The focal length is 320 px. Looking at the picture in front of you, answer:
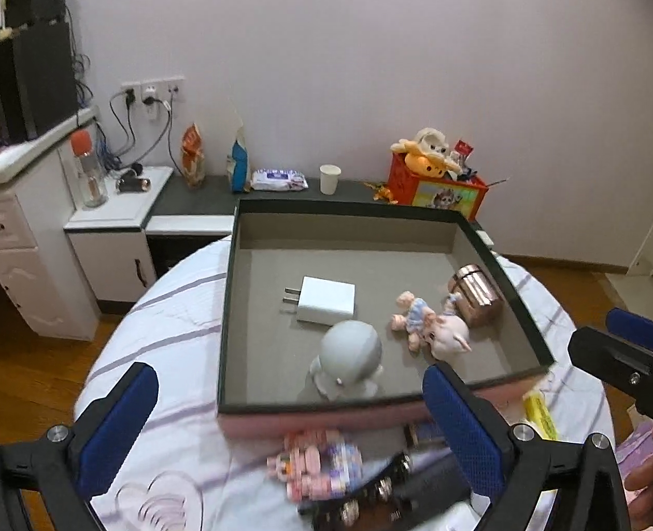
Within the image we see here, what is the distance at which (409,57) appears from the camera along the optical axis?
94.7cm

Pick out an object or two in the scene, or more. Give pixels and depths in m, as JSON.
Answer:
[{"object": "black case", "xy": [379, 507], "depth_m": 0.171}, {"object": "white charger", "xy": [327, 299], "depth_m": 0.288}, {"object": "pink block toy", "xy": [316, 461], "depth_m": 0.182}, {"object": "paper cup", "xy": [329, 179], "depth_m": 1.092}, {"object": "red toy box", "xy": [436, 188], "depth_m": 1.033}, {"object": "round grey-white figurine", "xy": [350, 352], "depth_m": 0.202}]

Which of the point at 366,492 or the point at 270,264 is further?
the point at 270,264

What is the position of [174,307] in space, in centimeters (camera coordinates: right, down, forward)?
(-14.7, 4.1, 28.4)

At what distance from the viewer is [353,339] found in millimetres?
206

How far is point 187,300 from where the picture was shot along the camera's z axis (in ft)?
0.96

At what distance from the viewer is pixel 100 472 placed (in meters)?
0.05

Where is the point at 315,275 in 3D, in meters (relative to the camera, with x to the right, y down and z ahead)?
(-0.012, 0.011, 0.342)

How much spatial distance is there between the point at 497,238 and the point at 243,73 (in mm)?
1454

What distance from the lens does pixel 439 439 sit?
0.709 ft

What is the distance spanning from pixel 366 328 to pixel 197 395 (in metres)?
0.14

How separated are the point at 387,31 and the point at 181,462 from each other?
122.0cm

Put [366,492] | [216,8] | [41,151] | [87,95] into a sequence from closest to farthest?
[366,492] < [41,151] < [216,8] < [87,95]

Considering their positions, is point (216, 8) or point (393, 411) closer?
point (393, 411)

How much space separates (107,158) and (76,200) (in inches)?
10.14

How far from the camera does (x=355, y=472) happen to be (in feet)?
0.60

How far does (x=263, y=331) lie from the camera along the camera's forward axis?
0.28m

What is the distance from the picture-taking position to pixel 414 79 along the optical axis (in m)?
1.00
